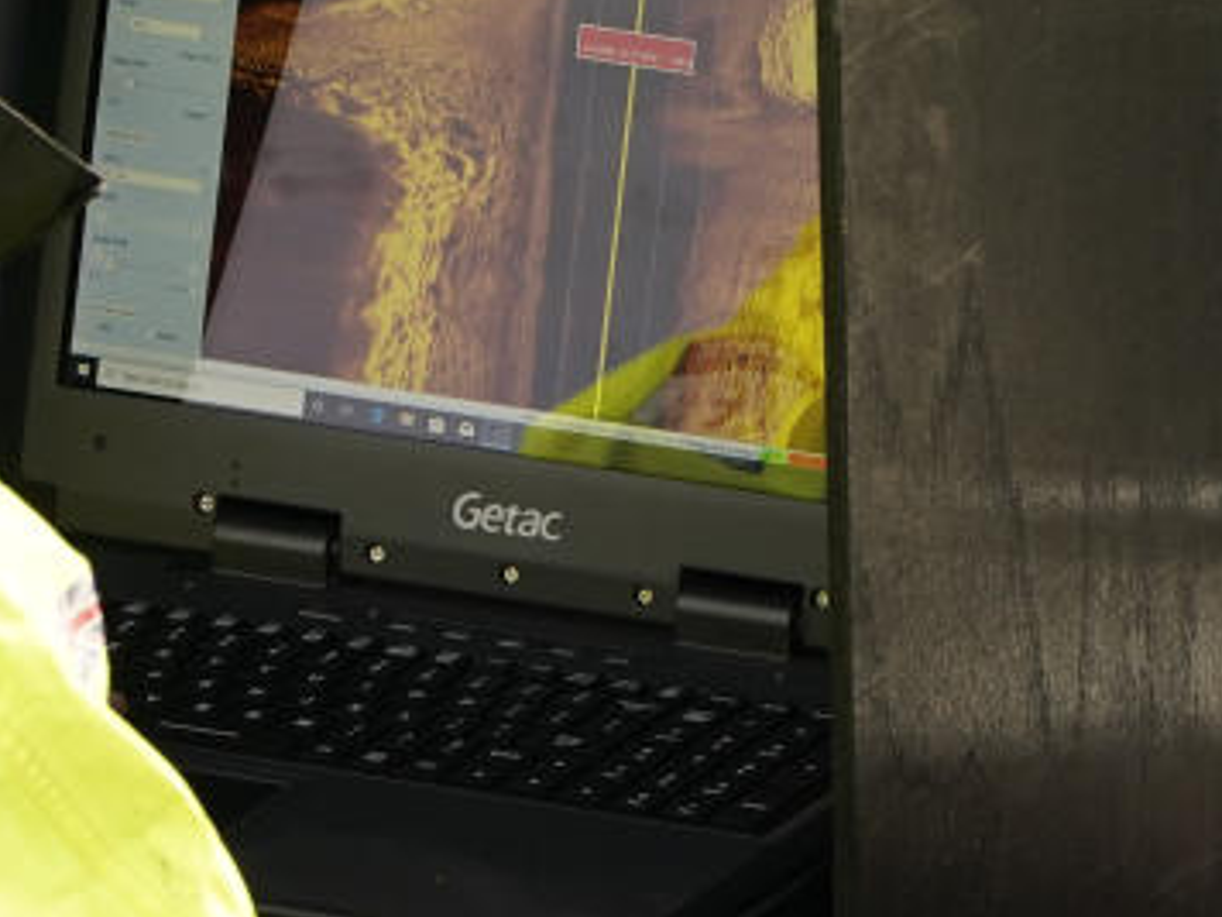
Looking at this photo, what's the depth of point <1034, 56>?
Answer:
That's 192.0 centimetres.
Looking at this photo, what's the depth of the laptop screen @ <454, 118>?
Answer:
That's 234.4 centimetres.
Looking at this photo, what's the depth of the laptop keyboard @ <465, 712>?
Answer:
That's 222.1 centimetres.
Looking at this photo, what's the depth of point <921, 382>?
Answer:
That's 187.8 centimetres.
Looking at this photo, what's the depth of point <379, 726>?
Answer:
That's 220.2 centimetres.
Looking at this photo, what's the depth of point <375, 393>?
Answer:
That's 234.2 centimetres.
